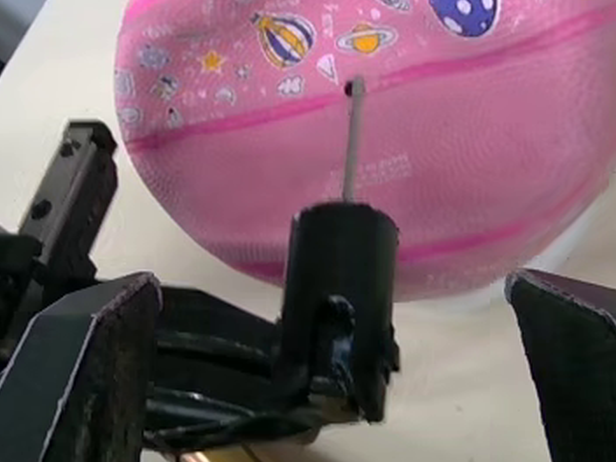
Prompt: Taking depth into account, what's the distance between pixel (x=592, y=4) and pixel (x=515, y=4) in millimetres?
Response: 20 mm

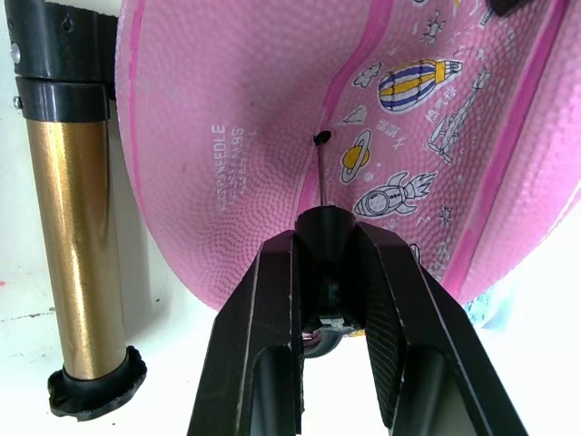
Prompt: Taking depth into account, what's the distance between pixel (x=448, y=265) and pixel (x=60, y=66) in millimetres?
Response: 138 mm

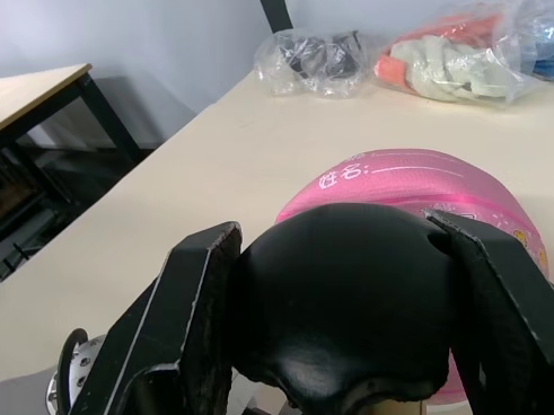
Prompt: Taking depth into account, what's the distance between pixel (x=486, y=51) and the black T-handle at (x=340, y=298) in millimetres?
Response: 544 mm

